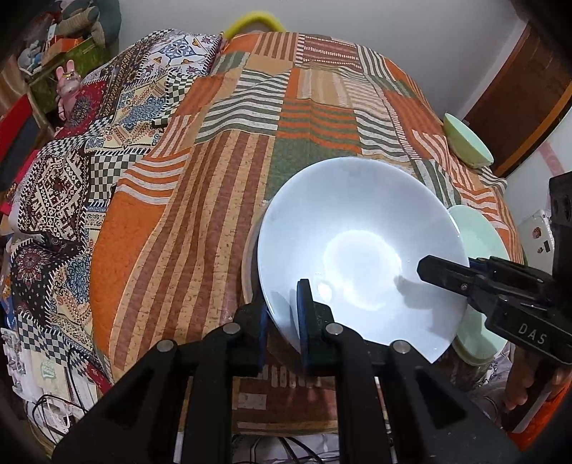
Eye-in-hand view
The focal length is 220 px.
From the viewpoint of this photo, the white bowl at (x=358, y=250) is 0.161 meters away.
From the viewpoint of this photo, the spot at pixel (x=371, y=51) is 0.540 meters away.
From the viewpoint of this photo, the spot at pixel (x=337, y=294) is 0.148 meters away.
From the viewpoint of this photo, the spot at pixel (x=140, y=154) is 0.342 meters away.
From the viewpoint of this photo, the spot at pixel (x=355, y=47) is 0.523 meters away.
